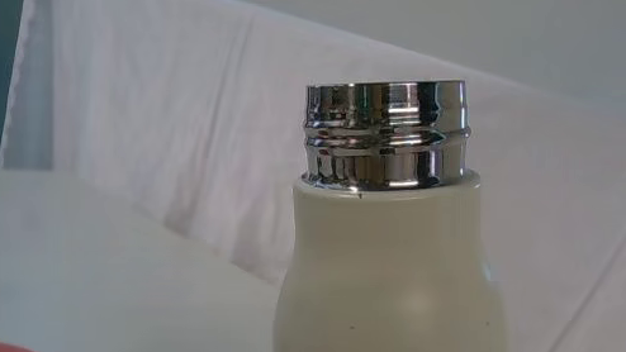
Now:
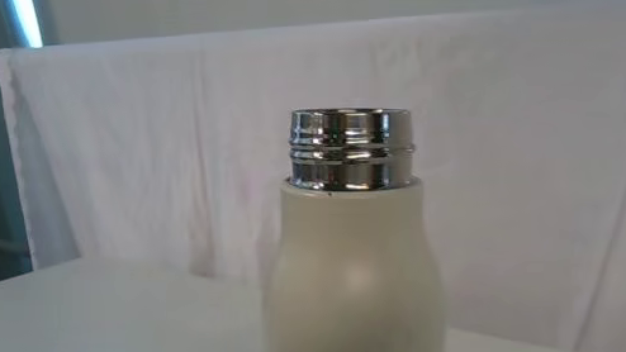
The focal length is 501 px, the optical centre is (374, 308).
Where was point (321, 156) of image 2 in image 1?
moved
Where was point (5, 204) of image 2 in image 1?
out of view
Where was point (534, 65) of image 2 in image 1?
[551, 149]
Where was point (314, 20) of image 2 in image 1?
[368, 35]
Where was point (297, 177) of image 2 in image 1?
moved
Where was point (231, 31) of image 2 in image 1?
[285, 13]
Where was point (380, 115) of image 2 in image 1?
moved
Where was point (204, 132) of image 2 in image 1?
[226, 96]
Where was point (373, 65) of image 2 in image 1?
hidden
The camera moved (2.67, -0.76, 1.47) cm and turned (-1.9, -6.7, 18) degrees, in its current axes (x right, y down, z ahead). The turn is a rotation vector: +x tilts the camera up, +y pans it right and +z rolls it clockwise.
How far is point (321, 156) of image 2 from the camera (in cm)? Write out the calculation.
Match in image 1: it moved, so can't triangulate
Depth ≈ 14.1 cm
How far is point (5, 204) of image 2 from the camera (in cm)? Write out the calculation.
Match in image 1: out of view, so can't triangulate
Depth ≈ 102.7 cm
